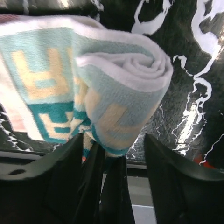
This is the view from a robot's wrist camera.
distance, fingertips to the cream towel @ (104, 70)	64 millimeters
